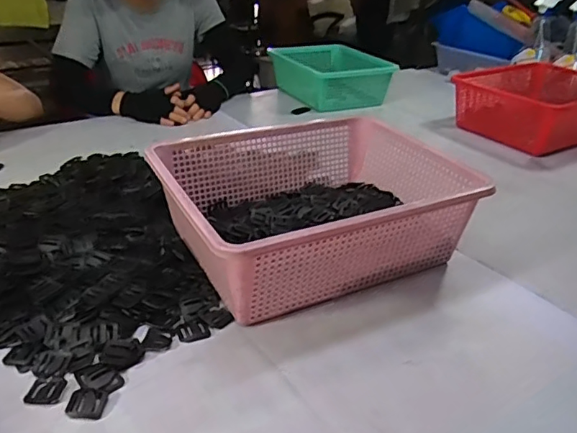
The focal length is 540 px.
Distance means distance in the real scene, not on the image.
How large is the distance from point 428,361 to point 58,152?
2.641ft

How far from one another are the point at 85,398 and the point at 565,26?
54.24 inches

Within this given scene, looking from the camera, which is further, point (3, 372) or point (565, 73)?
point (565, 73)

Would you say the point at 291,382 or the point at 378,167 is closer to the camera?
the point at 291,382

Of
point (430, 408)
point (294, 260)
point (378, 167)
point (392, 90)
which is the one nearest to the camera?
point (430, 408)

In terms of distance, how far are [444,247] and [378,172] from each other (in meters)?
0.21

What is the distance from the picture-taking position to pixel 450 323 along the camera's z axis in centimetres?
62.2

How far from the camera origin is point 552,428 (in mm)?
495

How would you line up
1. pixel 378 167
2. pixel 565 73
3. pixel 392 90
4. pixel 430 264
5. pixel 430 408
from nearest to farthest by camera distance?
pixel 430 408
pixel 430 264
pixel 378 167
pixel 565 73
pixel 392 90

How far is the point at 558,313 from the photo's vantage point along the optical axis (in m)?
0.62

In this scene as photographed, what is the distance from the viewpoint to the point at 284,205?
2.663 feet

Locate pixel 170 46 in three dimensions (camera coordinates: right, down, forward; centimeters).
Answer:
(-32.4, -46.8, 147.5)

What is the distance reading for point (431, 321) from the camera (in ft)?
2.07

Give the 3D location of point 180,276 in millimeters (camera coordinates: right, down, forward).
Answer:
(-133, 75, 665)

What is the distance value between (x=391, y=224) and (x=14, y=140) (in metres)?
0.83

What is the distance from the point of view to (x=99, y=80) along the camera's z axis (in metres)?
1.41

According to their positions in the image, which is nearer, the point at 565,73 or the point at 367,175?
the point at 367,175

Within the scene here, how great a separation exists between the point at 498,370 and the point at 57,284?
1.655 ft

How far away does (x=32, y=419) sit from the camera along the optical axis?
0.49m

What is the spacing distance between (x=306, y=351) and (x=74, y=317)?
25.8cm

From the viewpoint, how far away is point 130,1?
1394 millimetres

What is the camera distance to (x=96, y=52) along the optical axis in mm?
1389

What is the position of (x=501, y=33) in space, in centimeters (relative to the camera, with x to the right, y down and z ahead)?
(62.5, -53.7, 157.1)
